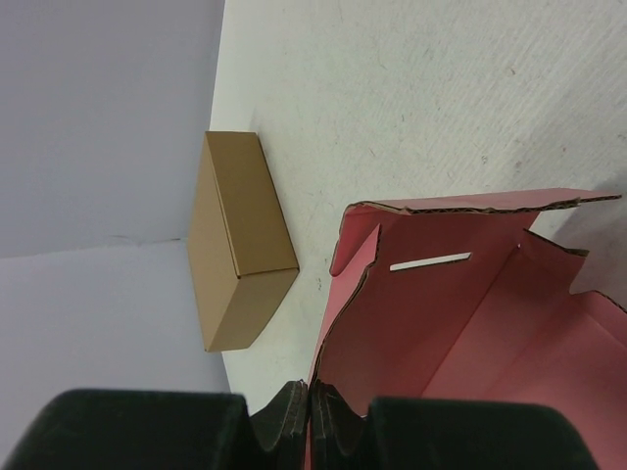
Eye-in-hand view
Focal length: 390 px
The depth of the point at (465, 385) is 0.189 meters.
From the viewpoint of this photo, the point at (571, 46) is 0.133 meters away.
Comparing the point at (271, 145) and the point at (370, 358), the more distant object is the point at (271, 145).
